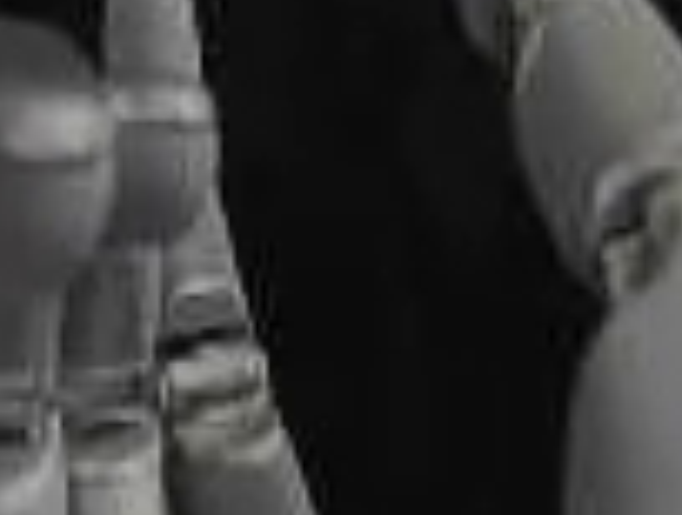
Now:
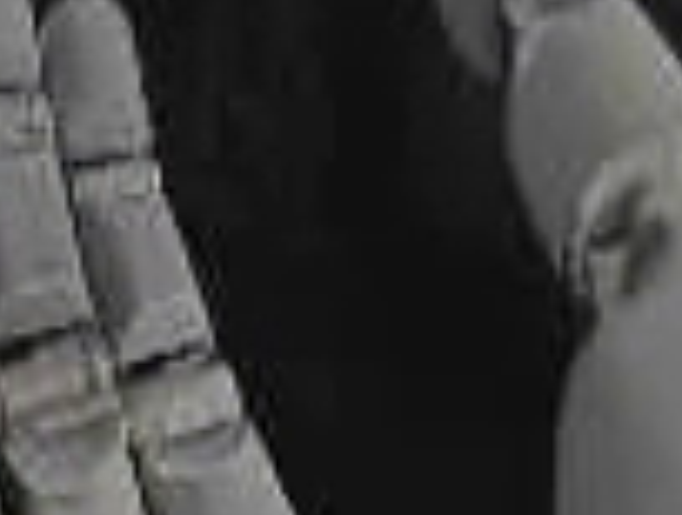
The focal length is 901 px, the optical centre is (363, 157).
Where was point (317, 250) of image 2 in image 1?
[536, 397]
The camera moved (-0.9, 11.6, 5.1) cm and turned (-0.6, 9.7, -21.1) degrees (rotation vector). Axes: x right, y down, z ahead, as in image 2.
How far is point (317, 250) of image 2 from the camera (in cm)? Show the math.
Same point in image 1: (536, 397)
Lens distortion: too large to triangulate
Depth ≈ 70.7 cm
